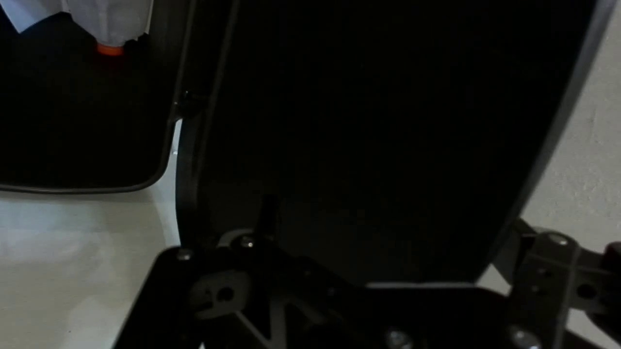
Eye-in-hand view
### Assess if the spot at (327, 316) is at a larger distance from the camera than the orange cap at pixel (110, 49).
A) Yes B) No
B

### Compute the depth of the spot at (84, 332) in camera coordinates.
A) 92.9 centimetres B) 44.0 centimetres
B

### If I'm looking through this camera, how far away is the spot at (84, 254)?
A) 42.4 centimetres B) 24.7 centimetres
A

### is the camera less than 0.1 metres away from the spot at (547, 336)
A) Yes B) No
A

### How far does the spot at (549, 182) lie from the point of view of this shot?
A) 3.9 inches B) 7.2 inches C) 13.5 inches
C

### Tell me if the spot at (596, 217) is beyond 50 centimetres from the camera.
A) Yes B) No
B

